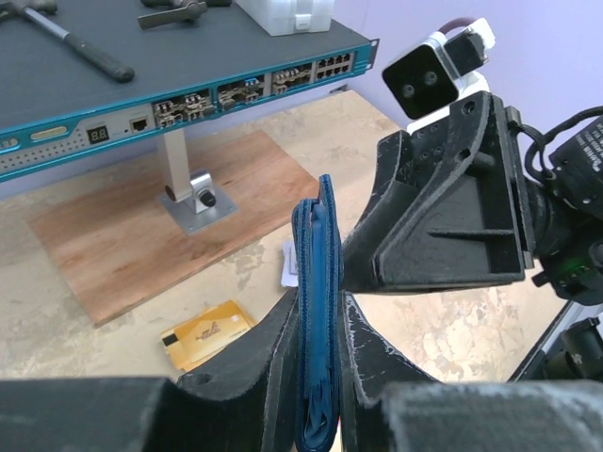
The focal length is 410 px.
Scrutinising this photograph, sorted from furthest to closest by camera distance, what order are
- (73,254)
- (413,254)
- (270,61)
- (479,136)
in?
(73,254)
(270,61)
(479,136)
(413,254)

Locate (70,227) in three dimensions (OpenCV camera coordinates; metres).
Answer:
(-0.345, 0.002, 0.642)

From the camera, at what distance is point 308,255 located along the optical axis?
0.12m

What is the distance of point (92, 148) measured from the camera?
369 millimetres

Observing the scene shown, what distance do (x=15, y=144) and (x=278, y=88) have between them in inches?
9.71

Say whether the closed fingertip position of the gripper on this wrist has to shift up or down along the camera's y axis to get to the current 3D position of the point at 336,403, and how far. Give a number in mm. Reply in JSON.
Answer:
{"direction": "down", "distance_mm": 21}

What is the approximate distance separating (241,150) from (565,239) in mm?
650

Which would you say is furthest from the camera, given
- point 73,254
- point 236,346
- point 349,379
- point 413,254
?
point 73,254

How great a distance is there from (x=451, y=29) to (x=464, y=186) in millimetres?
110

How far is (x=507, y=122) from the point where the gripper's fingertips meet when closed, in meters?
0.14

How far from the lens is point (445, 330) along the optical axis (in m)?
0.63

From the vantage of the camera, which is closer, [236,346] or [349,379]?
[349,379]

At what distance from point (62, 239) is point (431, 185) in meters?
0.60

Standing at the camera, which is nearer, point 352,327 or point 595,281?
point 352,327

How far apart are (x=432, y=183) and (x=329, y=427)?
0.12 meters

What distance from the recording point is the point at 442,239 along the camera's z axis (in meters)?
0.18

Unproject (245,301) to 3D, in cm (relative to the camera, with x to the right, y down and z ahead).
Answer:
(-8.2, 11.3, 61.5)

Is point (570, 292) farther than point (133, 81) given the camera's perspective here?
No

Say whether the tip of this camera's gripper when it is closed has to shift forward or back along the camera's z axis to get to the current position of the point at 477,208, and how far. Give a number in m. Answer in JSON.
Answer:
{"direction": "forward", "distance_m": 0.051}

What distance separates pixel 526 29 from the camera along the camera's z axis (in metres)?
0.69

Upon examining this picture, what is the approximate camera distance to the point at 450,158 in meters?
0.19

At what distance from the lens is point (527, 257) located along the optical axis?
7.49 inches

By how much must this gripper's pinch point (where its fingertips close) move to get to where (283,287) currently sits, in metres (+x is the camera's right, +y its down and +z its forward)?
(-0.035, 0.071, 0.493)

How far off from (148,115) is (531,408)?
40.4 cm

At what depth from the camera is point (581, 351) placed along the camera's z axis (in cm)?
50.5

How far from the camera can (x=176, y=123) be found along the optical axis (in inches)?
16.07

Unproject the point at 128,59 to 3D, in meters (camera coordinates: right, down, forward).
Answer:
(-0.165, -0.160, 0.408)
